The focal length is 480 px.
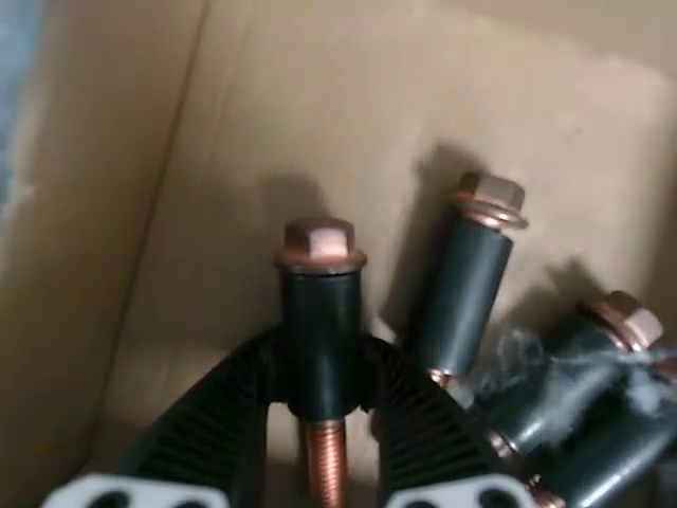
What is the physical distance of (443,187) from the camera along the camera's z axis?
12.1 centimetres

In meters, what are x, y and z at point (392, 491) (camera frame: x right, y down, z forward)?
(0.007, 0.039, 0.078)

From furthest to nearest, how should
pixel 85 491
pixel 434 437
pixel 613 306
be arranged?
1. pixel 613 306
2. pixel 434 437
3. pixel 85 491

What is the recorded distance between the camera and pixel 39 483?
10.5 centimetres

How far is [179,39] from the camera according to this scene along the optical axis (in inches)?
4.39

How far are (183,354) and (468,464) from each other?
0.075 m

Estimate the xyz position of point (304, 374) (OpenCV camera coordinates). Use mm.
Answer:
(-10, 26, 103)

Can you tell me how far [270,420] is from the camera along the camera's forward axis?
4.92 inches

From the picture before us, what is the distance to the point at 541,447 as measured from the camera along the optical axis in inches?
4.40

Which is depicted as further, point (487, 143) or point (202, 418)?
point (487, 143)

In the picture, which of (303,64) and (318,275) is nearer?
(318,275)

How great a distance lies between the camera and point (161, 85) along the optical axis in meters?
0.110

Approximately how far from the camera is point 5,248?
7.6cm

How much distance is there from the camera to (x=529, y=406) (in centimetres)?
11.0

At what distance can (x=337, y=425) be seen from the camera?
0.107m

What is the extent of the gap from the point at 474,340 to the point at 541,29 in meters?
0.079

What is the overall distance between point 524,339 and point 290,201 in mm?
68

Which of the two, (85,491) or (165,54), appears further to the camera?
(165,54)

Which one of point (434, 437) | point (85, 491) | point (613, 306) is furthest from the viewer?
point (613, 306)

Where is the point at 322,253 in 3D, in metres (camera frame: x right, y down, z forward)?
(-0.006, 0.000, 0.096)

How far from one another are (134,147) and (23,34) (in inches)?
2.01

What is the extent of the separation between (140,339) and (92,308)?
0.061ft

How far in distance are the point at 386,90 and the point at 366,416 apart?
0.273ft
